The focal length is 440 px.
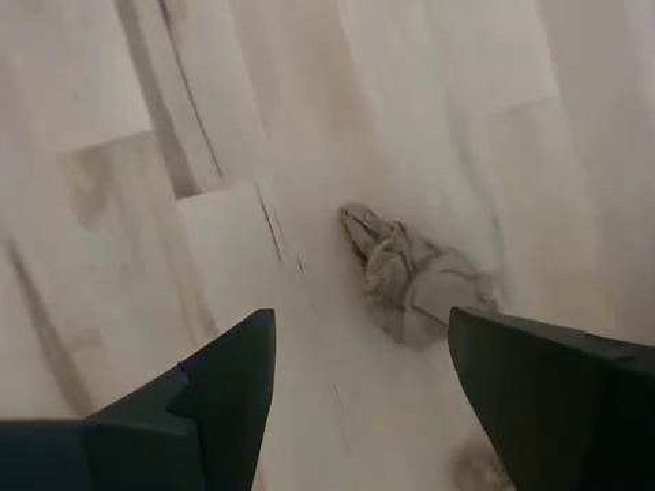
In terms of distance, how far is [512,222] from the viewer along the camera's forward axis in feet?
0.692

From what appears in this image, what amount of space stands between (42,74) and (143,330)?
117mm

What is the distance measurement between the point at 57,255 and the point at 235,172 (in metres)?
0.085

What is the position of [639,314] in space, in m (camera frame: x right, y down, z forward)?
(0.157, 0.035, 0.222)

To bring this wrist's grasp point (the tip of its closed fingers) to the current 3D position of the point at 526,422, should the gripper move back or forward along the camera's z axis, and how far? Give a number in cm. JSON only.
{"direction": "back", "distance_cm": 3.9}

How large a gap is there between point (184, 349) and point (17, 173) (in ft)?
0.340

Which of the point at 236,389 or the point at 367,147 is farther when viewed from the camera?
the point at 367,147

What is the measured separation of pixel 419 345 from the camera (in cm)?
20.4

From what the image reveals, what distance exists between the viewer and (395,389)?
0.686 ft

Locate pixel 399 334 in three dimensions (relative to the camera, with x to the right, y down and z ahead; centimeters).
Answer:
(3.2, 4.0, 19.9)

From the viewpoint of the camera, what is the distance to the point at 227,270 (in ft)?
0.645

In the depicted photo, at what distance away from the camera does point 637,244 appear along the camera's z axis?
22.0 cm

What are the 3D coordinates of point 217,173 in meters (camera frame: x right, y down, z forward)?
(-0.048, -0.031, 0.193)

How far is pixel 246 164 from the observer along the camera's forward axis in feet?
0.639

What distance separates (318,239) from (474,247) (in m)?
0.074

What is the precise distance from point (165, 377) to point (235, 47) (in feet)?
0.529

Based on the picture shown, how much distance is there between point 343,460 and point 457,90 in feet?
0.593

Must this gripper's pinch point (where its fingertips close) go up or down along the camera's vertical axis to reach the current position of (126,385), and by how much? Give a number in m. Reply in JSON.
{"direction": "down", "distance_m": 0.043}

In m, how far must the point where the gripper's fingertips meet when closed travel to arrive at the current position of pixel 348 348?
0.100

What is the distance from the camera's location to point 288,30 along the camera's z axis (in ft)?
0.633

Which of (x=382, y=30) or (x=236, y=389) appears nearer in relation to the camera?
(x=236, y=389)

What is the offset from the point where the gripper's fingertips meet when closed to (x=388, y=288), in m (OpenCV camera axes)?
(0.018, 0.000, 0.086)

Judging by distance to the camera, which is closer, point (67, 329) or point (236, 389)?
point (236, 389)

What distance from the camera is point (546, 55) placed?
0.207m

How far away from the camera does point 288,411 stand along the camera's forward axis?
0.204 metres
